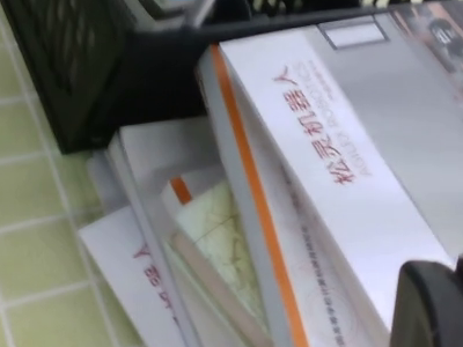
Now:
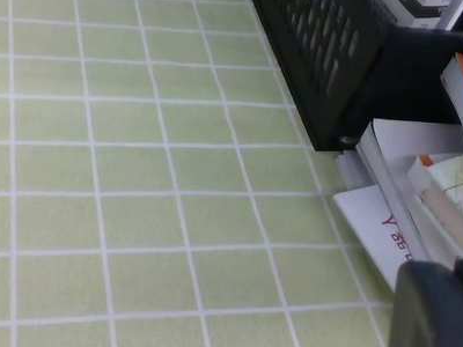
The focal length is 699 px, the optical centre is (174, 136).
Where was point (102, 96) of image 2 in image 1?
out of view
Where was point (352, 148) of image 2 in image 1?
[103, 150]
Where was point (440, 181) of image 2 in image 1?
[189, 231]
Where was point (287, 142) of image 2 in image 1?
[28, 151]
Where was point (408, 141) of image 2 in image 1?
[161, 150]
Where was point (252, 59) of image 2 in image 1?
out of view
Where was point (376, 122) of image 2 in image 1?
[124, 131]
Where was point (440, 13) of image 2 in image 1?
[185, 11]
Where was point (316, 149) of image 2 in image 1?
[63, 153]
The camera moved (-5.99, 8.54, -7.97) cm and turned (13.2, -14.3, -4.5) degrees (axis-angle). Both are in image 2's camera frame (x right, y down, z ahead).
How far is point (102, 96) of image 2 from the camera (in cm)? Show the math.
Match in image 1: out of view, so can't triangulate
Depth: about 42.9 cm
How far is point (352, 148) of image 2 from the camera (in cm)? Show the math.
Match in image 1: (103, 150)
Lens distortion: small
Corrected for the turn = (103, 150) rotated by (-13.2, 14.3, 4.5) degrees = (272, 317)
Parallax in y = 317 - 148 = 169 px
Pixels from centre = 317 - 136 = 181 px
Depth = (focal length * move down - pixels from centre * move ahead) / parallax = (699 * 8.54 - 181 * (-7.97)) / 169 = (5969.46 - (-1442.57)) / 169 = 7412.03 / 169 = 43.9 cm
